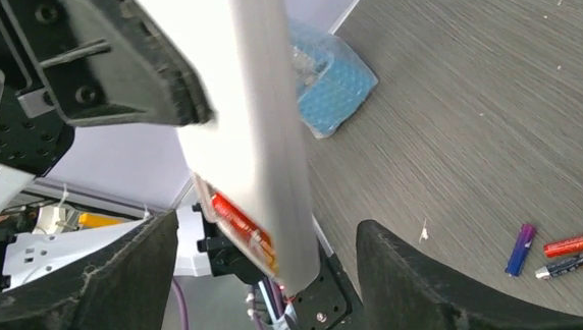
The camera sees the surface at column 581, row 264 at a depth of 12.9 inches.
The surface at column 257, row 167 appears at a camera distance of 4.4 inches.
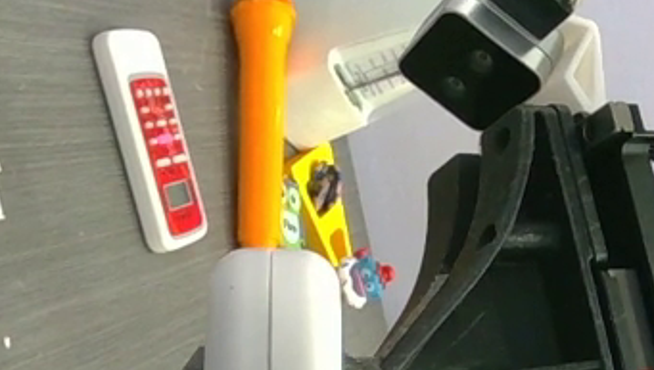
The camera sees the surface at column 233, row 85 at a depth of 25.4 inches.
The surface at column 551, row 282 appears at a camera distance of 9.0 inches.
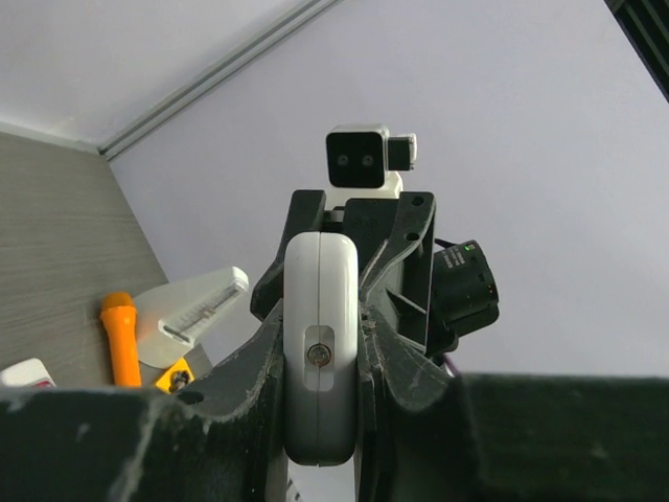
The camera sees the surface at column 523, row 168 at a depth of 30.8 inches.
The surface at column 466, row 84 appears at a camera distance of 31.4 inches.
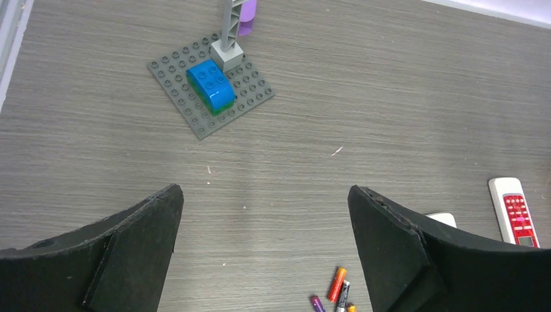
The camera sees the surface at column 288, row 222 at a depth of 14.6 inches.
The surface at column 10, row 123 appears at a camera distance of 12.8 inches.
